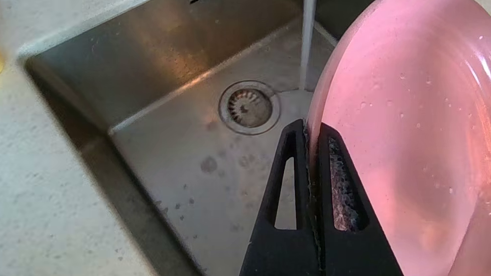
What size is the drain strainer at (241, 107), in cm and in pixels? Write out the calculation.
Actual size ≈ 11.1 cm
Opposite edges: (219, 107), (279, 107)
Size in the image = 279 - 219 = 60 px
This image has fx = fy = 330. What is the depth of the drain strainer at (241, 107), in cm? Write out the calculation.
Distance = focal length * actual size / size in the image = 330 * 11.1 / 60 = 61.0 cm
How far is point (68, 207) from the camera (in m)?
0.303
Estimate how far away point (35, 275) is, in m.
0.278
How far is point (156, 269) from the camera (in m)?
0.303
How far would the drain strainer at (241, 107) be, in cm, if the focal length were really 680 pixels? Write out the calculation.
Distance = focal length * actual size / size in the image = 680 * 11.1 / 60 = 125.8 cm
